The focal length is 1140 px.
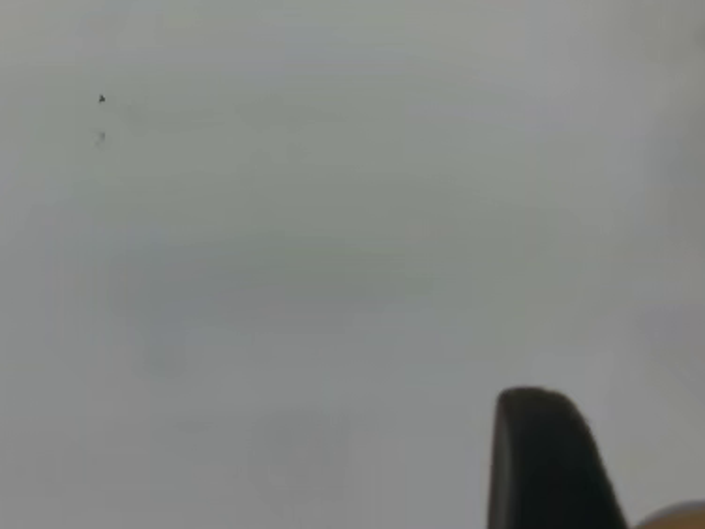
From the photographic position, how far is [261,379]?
492 mm

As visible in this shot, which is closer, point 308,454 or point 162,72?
point 308,454

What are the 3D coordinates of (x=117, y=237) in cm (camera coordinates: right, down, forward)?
(-10.7, -1.2, 51.7)

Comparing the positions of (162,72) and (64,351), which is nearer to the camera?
(64,351)

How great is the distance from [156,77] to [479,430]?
0.227 meters

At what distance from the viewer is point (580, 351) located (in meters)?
0.498

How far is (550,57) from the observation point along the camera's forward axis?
556 mm

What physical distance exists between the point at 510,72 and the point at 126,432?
24.7 cm

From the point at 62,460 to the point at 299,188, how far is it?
0.159 metres

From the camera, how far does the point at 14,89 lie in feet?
1.795

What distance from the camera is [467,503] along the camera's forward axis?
0.473 metres

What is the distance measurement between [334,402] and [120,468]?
9.3 cm

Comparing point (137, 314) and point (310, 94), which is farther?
point (310, 94)

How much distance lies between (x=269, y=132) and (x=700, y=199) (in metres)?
0.199

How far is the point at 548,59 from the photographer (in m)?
0.556

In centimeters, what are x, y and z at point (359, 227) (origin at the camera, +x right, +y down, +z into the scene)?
(0.3, -1.7, 52.0)

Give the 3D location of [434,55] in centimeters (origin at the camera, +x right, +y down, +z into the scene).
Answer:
(4.0, -10.2, 55.7)

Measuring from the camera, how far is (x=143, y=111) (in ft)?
1.782

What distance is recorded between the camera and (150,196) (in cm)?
52.5

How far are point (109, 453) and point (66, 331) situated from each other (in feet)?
0.192

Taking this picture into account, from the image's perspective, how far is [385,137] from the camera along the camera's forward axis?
53.8 centimetres
